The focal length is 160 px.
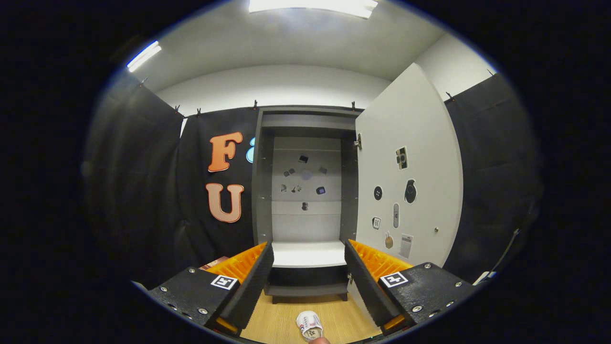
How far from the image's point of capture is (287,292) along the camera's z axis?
0.47 metres

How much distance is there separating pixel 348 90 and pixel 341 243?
69.41 inches

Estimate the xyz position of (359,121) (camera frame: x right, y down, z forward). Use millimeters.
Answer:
(168, -221, 482)

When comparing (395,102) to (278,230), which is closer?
(395,102)

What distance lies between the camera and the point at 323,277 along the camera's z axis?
0.60 meters

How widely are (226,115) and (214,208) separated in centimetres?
80.9

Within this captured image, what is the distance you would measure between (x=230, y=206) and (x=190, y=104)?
1408 millimetres

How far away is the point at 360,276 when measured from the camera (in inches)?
3.69

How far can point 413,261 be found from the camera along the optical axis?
19.4 cm

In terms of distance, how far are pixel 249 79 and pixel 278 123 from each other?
1.51 meters

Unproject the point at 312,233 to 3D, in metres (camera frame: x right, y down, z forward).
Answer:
(0.012, 0.314, 0.728)

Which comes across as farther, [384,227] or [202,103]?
[202,103]

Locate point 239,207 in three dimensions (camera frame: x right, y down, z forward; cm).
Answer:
(-45.0, 21.4, 91.4)

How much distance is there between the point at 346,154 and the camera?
0.69 metres

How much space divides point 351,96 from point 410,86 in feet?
5.16

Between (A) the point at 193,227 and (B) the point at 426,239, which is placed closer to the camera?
(B) the point at 426,239

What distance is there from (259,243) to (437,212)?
0.48m

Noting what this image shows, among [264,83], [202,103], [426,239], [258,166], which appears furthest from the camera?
[264,83]

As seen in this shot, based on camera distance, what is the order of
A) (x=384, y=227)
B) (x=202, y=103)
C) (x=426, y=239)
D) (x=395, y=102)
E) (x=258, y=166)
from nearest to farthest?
(x=426, y=239) < (x=395, y=102) < (x=384, y=227) < (x=258, y=166) < (x=202, y=103)

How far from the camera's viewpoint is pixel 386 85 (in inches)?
64.43

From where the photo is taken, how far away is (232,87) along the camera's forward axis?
4.245 feet

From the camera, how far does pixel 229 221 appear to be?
2.954 feet

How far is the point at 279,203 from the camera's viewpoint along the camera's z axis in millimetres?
732
